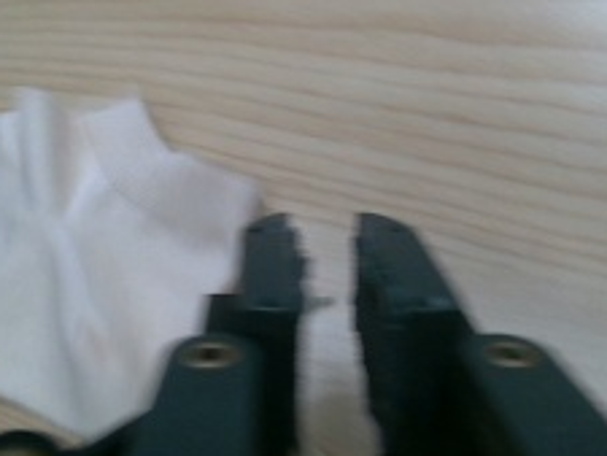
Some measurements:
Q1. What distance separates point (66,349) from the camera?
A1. 5.6 inches

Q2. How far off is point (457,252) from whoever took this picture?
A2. 5.3 inches

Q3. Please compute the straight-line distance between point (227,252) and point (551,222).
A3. 3.0 inches

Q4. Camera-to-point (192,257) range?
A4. 5.9 inches

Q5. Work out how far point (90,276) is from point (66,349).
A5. 0.8 inches

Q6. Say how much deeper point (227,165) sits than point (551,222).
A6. 1.1 inches

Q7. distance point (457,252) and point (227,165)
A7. 2.6 inches

